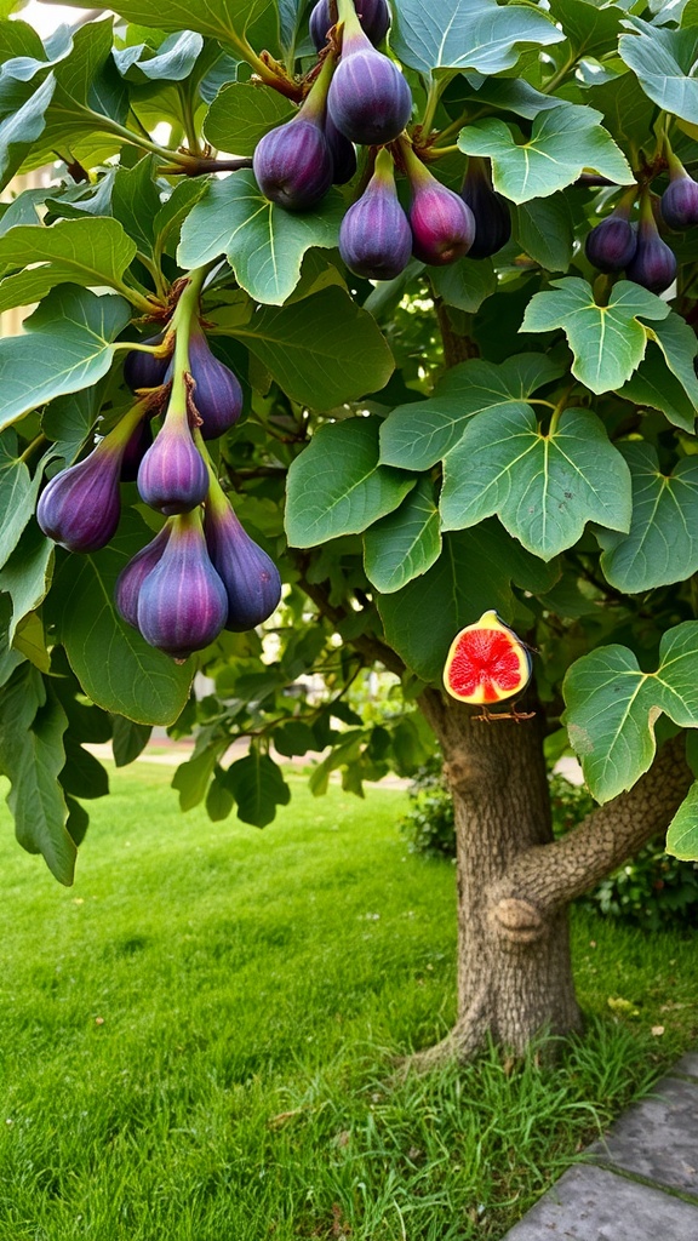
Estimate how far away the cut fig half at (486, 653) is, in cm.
82.9
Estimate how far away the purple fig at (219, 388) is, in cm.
77.5
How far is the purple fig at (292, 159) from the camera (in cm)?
77.7
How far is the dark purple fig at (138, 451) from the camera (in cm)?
82.9
